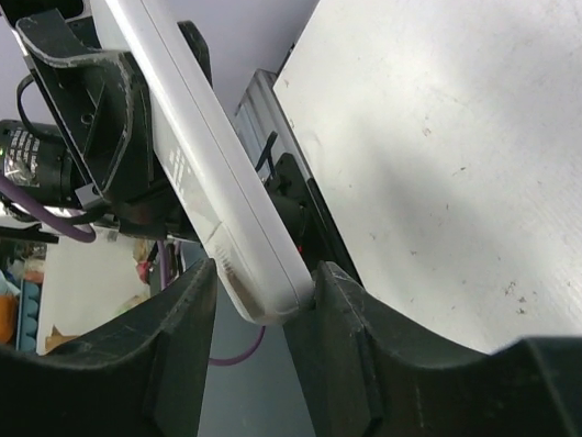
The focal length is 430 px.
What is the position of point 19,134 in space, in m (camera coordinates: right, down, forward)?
(-0.171, -0.053, 0.262)

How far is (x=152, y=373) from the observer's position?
69mm

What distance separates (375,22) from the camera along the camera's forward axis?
455 mm

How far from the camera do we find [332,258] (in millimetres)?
451

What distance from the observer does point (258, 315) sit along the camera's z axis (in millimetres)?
131

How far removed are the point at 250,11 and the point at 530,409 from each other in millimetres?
644

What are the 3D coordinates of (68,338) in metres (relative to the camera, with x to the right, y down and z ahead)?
(-1.129, 0.611, 2.140)

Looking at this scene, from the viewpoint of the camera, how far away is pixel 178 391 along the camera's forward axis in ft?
0.290

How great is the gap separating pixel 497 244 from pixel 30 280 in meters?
2.937

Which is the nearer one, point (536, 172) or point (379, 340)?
point (379, 340)

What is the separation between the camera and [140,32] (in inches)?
4.92

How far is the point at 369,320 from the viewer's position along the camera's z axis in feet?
0.301

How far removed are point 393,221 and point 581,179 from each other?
154 mm

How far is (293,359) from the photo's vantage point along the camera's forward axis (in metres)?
0.487

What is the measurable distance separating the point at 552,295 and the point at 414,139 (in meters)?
0.173

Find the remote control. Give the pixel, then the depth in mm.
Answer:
(199, 161), 123 mm

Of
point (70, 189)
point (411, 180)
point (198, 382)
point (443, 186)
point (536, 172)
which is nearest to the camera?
point (198, 382)

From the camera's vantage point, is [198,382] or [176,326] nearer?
[176,326]
